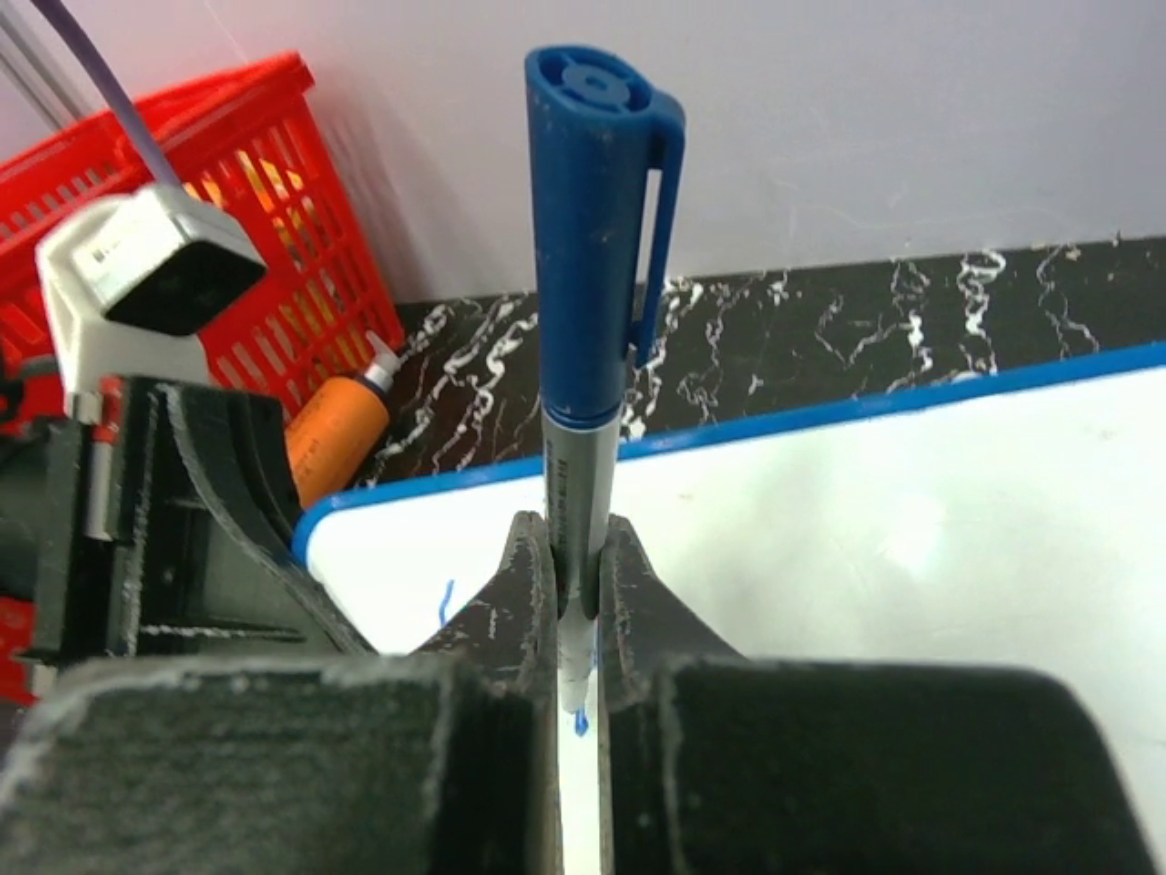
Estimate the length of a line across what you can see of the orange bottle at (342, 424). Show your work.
Physical size ≈ 5.4 cm
Edge pixels: (312, 399), (371, 448)
Apparent size = sqrt((371 - 312)^2 + (448 - 399)^2) = 77 px
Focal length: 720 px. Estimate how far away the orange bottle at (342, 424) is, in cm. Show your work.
Distance from the camera = focal length * physical size / apparent size = 720 * 5.4 / 77 = 50.5 cm
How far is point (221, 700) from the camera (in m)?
0.033
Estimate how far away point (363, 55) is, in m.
0.527
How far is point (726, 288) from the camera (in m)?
0.547
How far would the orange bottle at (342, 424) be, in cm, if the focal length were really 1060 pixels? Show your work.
Distance from the camera = focal length * physical size / apparent size = 1060 * 5.4 / 77 = 74.3 cm
